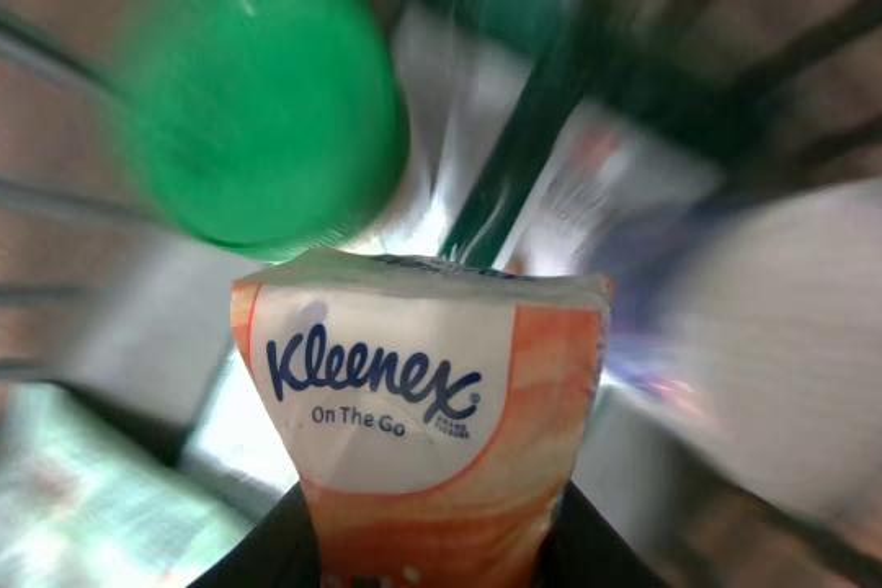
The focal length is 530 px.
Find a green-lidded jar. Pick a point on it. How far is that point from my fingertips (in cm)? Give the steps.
Where the fingertips would meet: at (424, 482), depth ≈ 9.5 cm
Green-lidded jar: at (265, 116), depth ≈ 12.1 cm
Ahead = object depth - fingertip depth = 12.1 - 9.5 = 2.6 cm
Right of the fingertips ≈ -3.7 cm
Down from the fingertips ≈ -7.4 cm
Straight-line distance = sqrt(ahead^2 + right^2 + down^2) = sqrt(2.6^2 + (-3.7)^2 + (-7.4)^2) = 8.7 cm
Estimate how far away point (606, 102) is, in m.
0.198
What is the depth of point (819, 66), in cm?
16.4
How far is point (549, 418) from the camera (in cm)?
6.6
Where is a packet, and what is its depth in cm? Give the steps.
Pixel: (423, 358)
Edge pixels: (268, 413), (580, 439)
Size in the image = sqrt((580 - 268)^2 + (439 - 413)^2) = 313 px
Physical size ≈ 4.0 cm
Depth = focal length * physical size / size in the image = 530 * 4.0 / 313 = 6.8 cm
